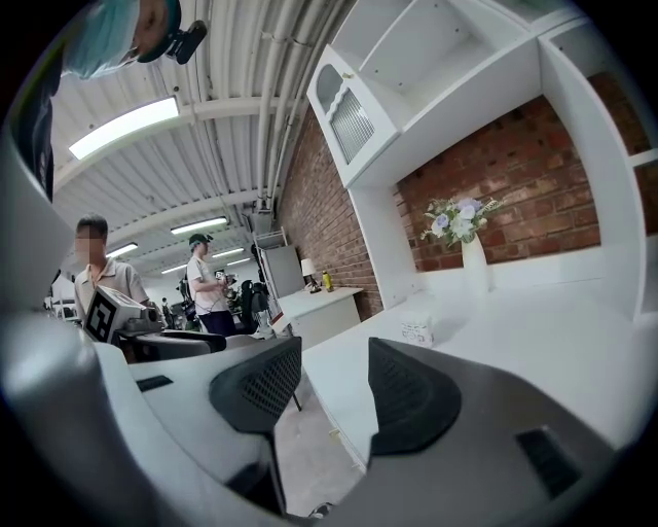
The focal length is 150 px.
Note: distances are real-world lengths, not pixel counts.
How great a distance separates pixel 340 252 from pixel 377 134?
1098 millimetres

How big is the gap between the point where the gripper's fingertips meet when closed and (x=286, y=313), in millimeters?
1137

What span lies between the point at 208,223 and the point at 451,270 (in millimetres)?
3876

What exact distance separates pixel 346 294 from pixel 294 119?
188.0 centimetres

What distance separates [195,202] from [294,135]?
2.49 metres

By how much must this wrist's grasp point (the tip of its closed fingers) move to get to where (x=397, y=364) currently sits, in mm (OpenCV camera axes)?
(41, 1, -37)

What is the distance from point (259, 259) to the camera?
2.85 m

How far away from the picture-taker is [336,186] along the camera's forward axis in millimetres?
1196

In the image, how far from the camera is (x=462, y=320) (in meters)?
0.32

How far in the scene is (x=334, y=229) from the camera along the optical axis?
1416 mm

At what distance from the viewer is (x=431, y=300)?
523 mm

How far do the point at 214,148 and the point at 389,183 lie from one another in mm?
2435

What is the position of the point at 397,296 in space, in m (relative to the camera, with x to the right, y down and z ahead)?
(0.274, 0.146, 0.610)

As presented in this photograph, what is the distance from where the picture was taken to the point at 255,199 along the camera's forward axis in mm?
2985

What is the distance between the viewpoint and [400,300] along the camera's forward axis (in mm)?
616

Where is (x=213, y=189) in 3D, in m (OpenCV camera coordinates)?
(-2.272, -1.386, 2.408)

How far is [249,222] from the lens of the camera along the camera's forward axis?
368.6 cm

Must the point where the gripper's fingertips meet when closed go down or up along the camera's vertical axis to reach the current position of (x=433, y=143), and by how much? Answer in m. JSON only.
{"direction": "up", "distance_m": 0.430}

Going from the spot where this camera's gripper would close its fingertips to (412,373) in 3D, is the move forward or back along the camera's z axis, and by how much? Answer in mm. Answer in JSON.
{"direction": "back", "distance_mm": 48}

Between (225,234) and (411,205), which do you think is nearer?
(411,205)

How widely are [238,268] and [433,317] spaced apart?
4.37m

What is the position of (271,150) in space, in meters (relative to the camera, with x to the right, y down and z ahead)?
(-0.753, -1.405, 1.649)

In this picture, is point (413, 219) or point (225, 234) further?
point (225, 234)

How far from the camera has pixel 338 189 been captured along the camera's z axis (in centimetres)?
118.4

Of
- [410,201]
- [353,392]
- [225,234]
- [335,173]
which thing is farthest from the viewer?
[225,234]

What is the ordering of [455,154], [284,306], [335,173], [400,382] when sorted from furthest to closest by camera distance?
[284,306] → [335,173] → [455,154] → [400,382]

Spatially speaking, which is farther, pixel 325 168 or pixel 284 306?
pixel 284 306
